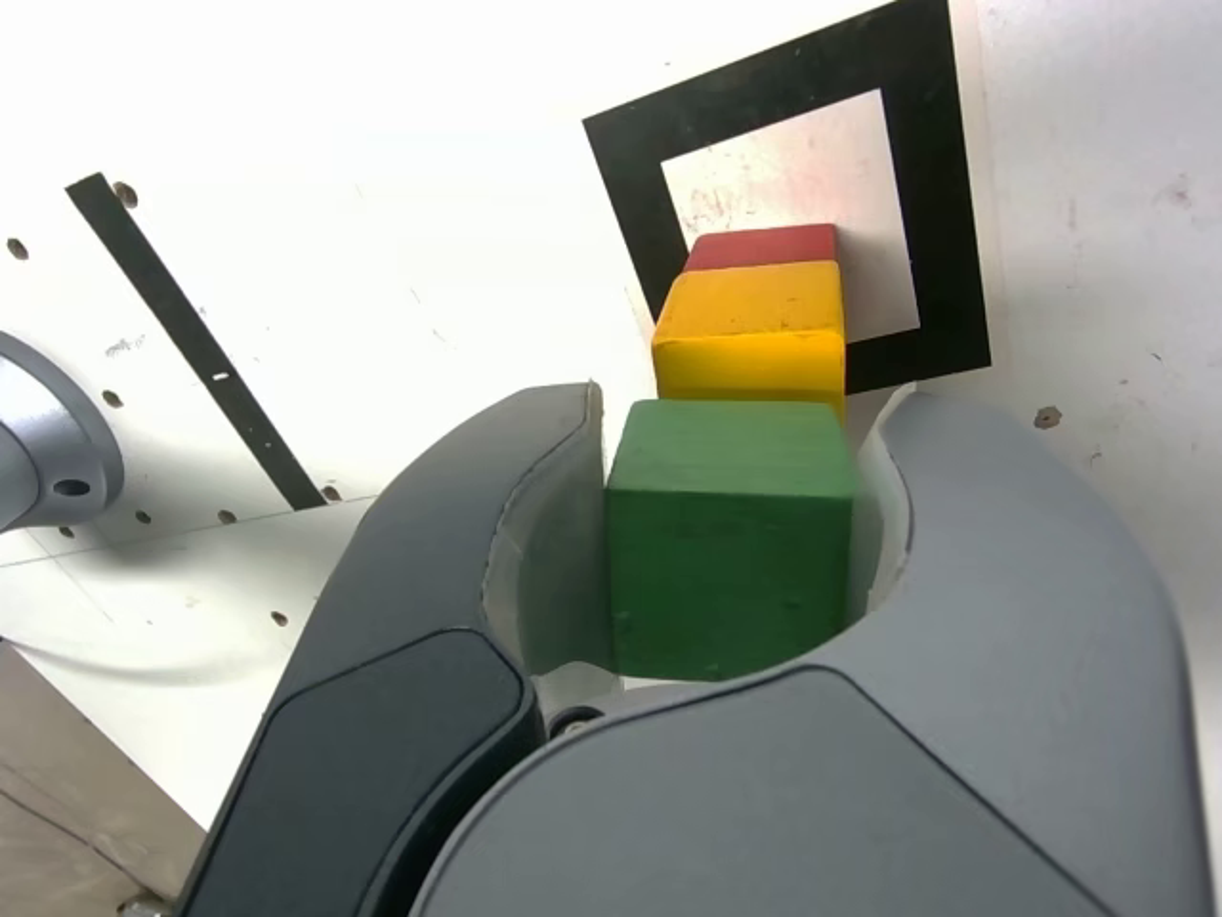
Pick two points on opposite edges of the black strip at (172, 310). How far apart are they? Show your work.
Real size ≈ 14.9 cm
Endpoints: (82, 180), (309, 506)
Apparent size = √((309 − 82)² + (506 − 180)²) = 397 px
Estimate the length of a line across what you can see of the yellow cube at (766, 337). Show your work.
Real size ≈ 3.8 cm
Endpoints: (654, 334), (843, 340)
Apparent size = √((843 − 654)² + (340 − 334)²) = 189 px
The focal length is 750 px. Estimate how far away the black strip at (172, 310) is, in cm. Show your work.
Depth = focal length × real size ÷ apparent size = 750 × 14.9 ÷ 397 = 28.1 cm
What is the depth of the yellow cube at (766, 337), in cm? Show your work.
Depth = focal length × real size ÷ apparent size = 750 × 3.8 ÷ 189 = 15.1 cm
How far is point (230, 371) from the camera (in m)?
0.298
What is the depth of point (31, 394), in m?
0.313
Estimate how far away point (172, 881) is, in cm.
275.5
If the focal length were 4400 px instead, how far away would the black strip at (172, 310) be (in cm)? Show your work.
Depth = focal length × real size ÷ apparent size = 4400 × 14.9 ÷ 397 = 165.1 cm
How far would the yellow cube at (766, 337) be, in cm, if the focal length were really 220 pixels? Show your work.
Depth = focal length × real size ÷ apparent size = 220 × 3.8 ÷ 189 = 4.4 cm
